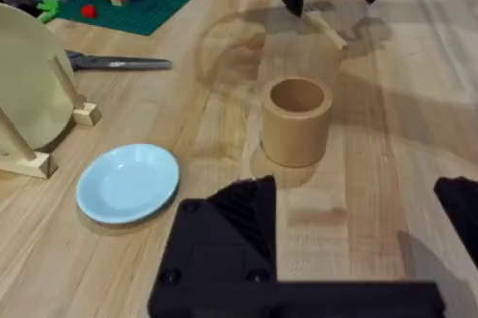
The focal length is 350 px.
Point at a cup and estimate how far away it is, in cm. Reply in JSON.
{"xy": [297, 120], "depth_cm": 26.4}
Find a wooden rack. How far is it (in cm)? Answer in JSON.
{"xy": [11, 134], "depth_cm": 26.3}
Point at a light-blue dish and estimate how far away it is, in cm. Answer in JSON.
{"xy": [129, 183], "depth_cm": 28.5}
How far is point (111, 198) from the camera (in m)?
0.274
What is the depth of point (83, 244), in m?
0.252
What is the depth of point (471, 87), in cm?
38.1
